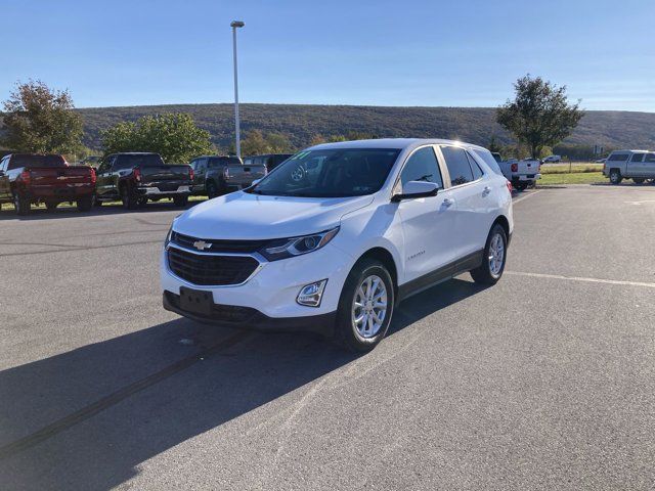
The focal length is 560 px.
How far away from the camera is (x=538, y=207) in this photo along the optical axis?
1870 centimetres

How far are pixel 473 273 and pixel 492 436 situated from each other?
3879 mm

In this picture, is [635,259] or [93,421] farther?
[635,259]

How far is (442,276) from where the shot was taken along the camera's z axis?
19.2 ft

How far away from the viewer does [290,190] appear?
18.0ft

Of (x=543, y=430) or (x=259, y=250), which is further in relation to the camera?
(x=259, y=250)

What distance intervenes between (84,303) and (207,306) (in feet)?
8.82

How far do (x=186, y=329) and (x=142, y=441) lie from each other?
2.09 meters

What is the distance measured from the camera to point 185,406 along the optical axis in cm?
375

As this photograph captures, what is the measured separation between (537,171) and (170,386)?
27384 millimetres

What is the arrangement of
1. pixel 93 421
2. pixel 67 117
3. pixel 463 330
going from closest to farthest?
pixel 93 421
pixel 463 330
pixel 67 117

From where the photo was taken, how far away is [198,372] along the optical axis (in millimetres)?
4328

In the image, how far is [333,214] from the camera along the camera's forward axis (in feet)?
14.6

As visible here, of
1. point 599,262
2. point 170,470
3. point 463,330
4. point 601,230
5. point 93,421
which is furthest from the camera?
point 601,230

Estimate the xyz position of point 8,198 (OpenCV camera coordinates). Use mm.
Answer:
(-10007, -1462, 17609)

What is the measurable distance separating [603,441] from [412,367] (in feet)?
4.85

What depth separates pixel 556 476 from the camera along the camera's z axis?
2.93 meters

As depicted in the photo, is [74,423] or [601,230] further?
[601,230]

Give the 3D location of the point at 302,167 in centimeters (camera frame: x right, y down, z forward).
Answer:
(-26, -82, 589)

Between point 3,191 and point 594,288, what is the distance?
17.5 meters

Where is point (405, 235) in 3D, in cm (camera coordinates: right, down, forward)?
(71, -9, 508)

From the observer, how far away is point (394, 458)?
3.10 m

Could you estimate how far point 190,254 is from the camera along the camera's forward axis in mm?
4457
